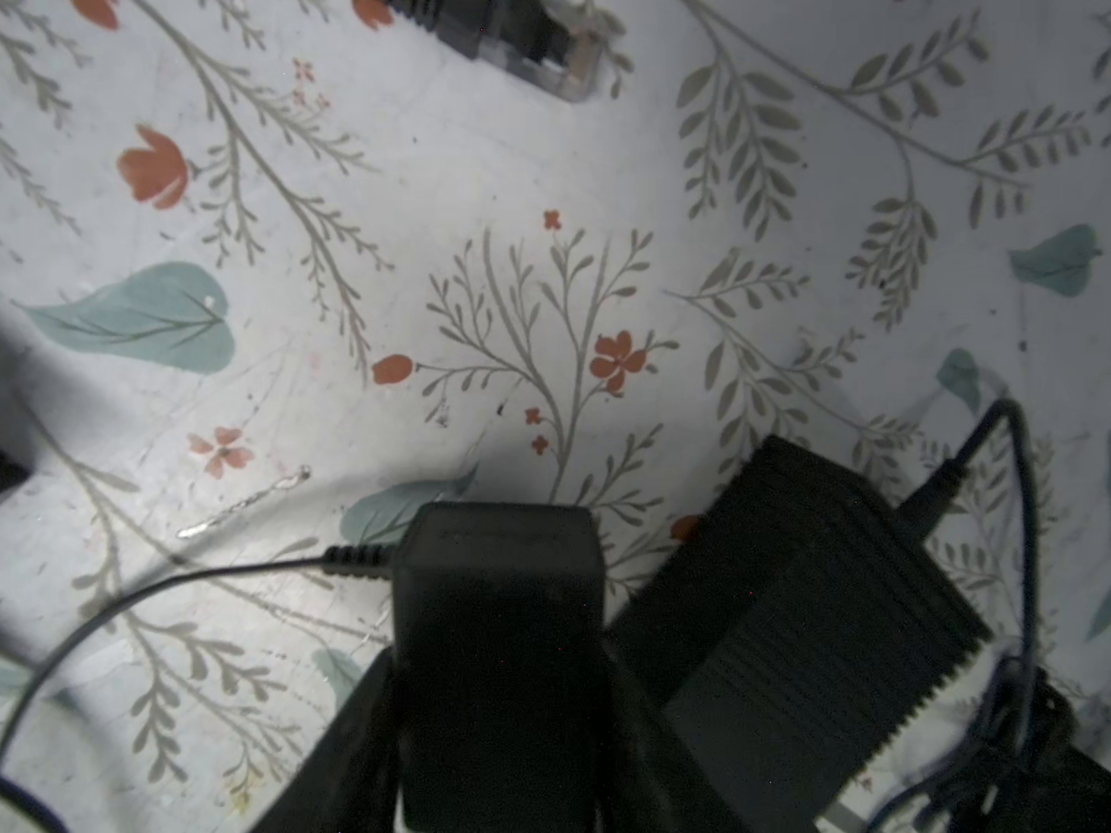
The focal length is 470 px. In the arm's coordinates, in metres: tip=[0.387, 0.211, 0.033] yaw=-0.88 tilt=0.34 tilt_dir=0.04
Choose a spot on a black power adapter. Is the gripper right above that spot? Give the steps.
Black power adapter: pixel (498, 613)
Spot straight below the gripper: (496, 673)
Gap right in the image ≈ -0.002 m
Gap up in the image ≈ 0.024 m
Image right, in the arm's axes = (cos(yaw), sin(yaw)) = (cos(-0.88), sin(-0.88)) = (0.637, -0.771)
Image up, in the arm's axes = (-sin(yaw), cos(yaw)) = (0.771, 0.637)
Move = gap right × image right + gap up × image up = -0.002 × (0.637, -0.771) + 0.024 × (0.771, 0.637) = (0.017, 0.017) m
New position = tip + move = (0.387, 0.211) + (0.017, 0.017) = (0.404, 0.228) m
Length of the move = √(0.017² + 0.017²) = 0.024 m
Lined up (within 0.02 m)? 0.024 ≥ 0.02, so no
